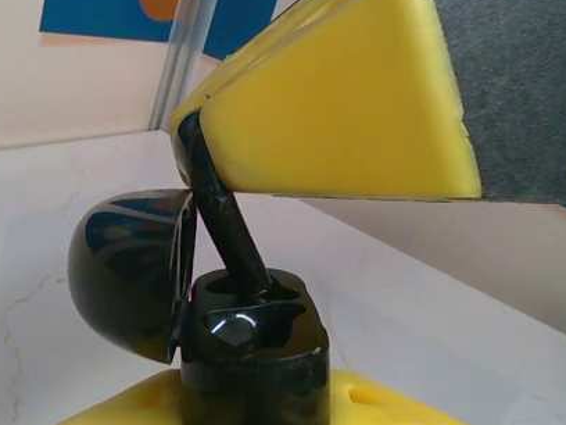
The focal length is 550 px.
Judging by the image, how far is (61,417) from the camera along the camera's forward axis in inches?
12.13

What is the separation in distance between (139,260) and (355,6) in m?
0.045

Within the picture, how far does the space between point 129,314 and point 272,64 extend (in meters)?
0.040

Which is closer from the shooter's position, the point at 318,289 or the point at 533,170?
the point at 533,170

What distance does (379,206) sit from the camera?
778mm

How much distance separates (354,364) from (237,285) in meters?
0.392

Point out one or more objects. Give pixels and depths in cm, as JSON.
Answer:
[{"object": "black charging case", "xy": [255, 335], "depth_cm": 7.7}]

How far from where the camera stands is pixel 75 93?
2.315 feet

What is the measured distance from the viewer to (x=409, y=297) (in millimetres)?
608

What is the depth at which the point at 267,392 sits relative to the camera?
0.225 feet

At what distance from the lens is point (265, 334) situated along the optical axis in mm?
78

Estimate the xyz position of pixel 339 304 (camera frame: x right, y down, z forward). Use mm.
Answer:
(54, 90, 539)

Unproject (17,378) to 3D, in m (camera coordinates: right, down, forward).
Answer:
(-0.161, 0.101, 0.321)

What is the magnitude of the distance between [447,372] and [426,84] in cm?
46.5

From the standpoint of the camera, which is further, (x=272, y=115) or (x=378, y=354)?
(x=378, y=354)

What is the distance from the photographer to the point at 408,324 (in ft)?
1.807

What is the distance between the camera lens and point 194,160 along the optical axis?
3.42 inches

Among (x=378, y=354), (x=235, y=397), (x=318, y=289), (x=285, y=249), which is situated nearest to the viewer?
(x=235, y=397)
